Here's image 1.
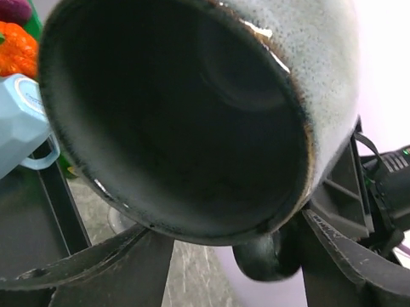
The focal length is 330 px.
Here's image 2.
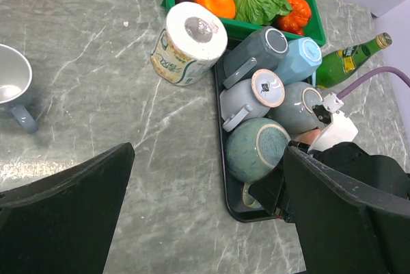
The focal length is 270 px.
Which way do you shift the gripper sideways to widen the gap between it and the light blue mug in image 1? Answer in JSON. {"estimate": "right"}
